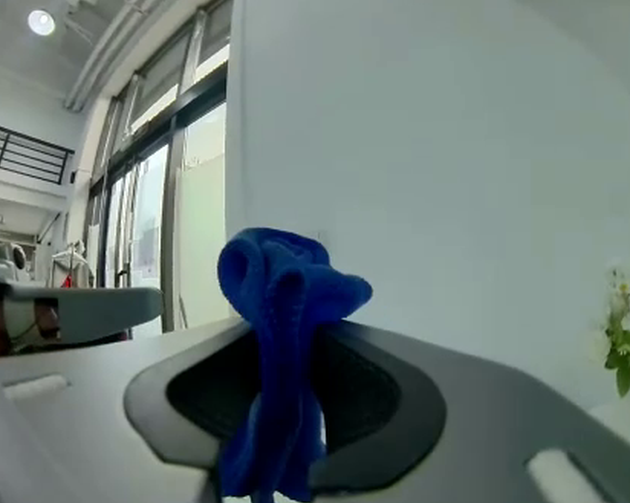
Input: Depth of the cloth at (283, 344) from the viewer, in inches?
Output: The depth is 3.8 in.
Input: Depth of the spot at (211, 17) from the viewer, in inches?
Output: The depth is 69.9 in.
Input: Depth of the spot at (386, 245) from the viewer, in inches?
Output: The depth is 25.3 in.
